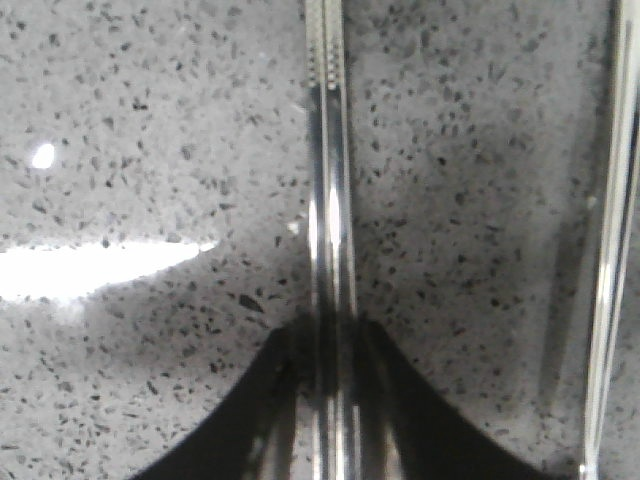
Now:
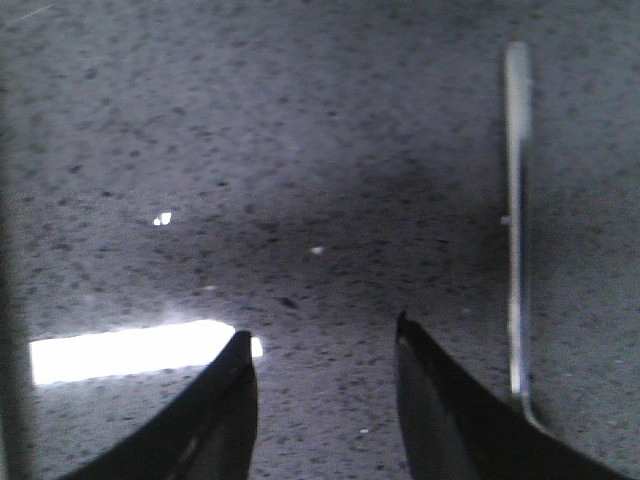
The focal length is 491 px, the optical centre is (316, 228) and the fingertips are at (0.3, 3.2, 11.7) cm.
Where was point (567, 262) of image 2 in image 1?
out of view
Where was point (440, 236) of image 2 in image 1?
[490, 219]
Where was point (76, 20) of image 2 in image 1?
out of view
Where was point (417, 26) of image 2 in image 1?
out of view
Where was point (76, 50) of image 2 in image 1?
out of view
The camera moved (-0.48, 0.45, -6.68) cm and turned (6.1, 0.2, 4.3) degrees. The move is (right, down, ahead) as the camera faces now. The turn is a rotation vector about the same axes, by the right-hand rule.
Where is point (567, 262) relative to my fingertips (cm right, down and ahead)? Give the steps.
Match in image 1: out of view, so can't triangulate
Depth ≈ 19.2 cm
Right of the camera = (x − centre x) × depth ÷ focal length = (567 − 316) × 19.2 ÷ 491 = 9.8 cm
Down from the camera = (y − centre y) × depth ÷ focal length = (262 − 228) × 19.2 ÷ 491 = 1.3 cm
Offset = (right, down, depth) − fingertips = (9.8, 1.3, 19.2) − (0.3, 3.2, 11.7) = (9.5, -1.9, 7.5) cm
Between the fingers? no
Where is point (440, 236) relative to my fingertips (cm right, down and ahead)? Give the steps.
Match in image 1: (490, 219)
Lens distortion: small
With the camera's turn undone = (490, 219) rotated by (-6.1, -0.2, -4.3) degrees = (489, 258)
Parallax in x = 489 − 440 = 49 px
Pixels from centre = 489 − 316 = 173 px
Depth = (focal length × move right − pixels from centre × move ahead) ÷ parallax = (491 × (-0.48) − 173 × (-6.68)) ÷ 49 = (-235.68 − (-1155.64)) ÷ 49 = 919.96 ÷ 49 = 18.8 cm
Right of the camera = (x − centre x) × depth ÷ focal length = (440 − 316) × 18.8 ÷ 491 = 4.7 cm
Down from the camera = (y − centre y) × depth ÷ focal length = (236 − 228) × 18.8 ÷ 491 = 0.3 cm
Offset = (right, down, depth) − fingertips = (4.7, 0.3, 18.8) − (0.3, 3.2, 11.7) = (4.4, -2.9, 7.1) cm
Between the fingers? no
